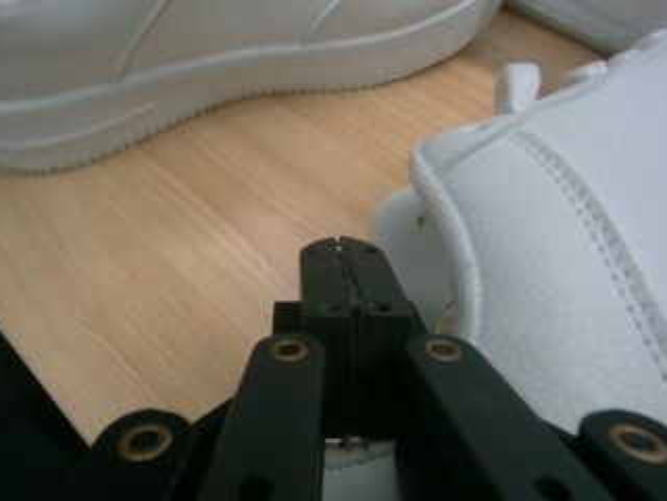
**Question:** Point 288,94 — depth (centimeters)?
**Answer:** 22.8 cm

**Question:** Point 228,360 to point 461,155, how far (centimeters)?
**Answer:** 10.5 cm

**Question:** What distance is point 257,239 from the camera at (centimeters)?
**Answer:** 18.6 cm

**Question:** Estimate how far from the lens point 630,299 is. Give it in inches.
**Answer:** 3.7 in

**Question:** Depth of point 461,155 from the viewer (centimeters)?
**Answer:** 11.6 cm

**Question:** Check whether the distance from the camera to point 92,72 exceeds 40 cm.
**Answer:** no

